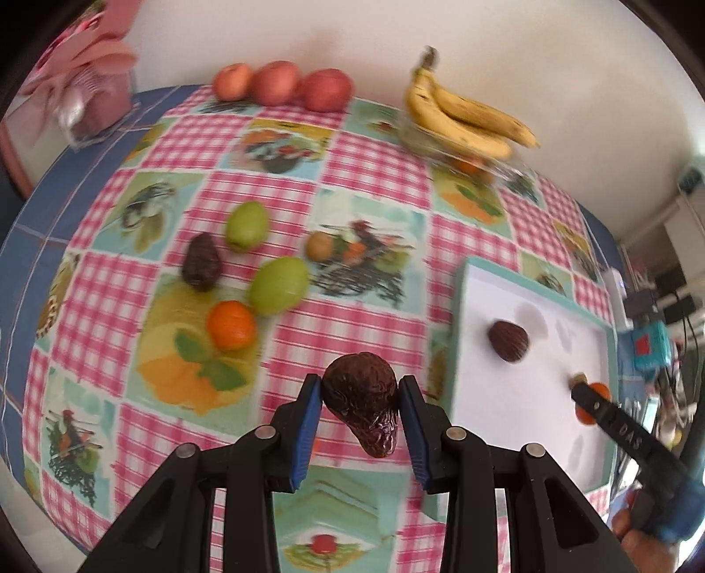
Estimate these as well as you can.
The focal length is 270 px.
**Question:** Estimate the distance that separates the white tray near (528, 396) and the dark avocado near (361, 407).
1) 124 millimetres
2) 218 millimetres
**Answer:** 2

**Question:** camera to the white tray near (528, 396) distance pls
1) 227 millimetres
2) 327 millimetres
**Answer:** 1

**Question:** How much distance separates the camera from the dark avocado near (361, 407)?
1) 105 millimetres
2) 190 millimetres
**Answer:** 1

**Question:** How far off is point (370, 172) from whoever took this picture?
1) 536 millimetres
2) 1032 millimetres
3) 1987 millimetres
4) 278 millimetres
**Answer:** 4

**Question:** Measured from the camera, is point (338, 131) farther than point (310, 359)?
1) No
2) Yes
**Answer:** 2

